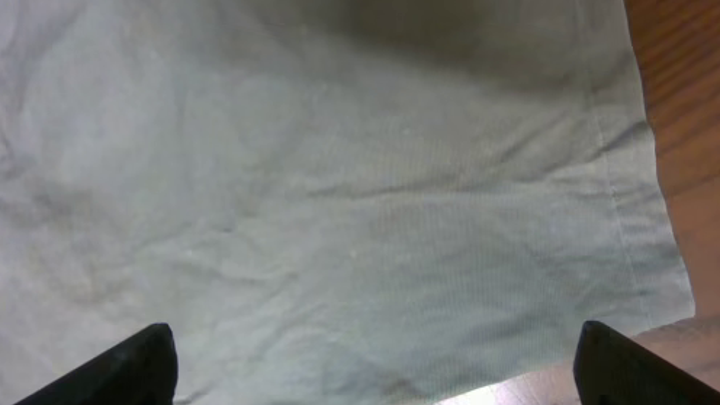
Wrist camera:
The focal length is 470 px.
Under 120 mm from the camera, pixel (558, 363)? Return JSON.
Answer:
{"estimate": false}
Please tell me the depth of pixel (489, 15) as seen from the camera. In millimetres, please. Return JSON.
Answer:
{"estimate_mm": 177}
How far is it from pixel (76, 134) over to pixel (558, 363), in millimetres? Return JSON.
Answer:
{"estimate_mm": 241}
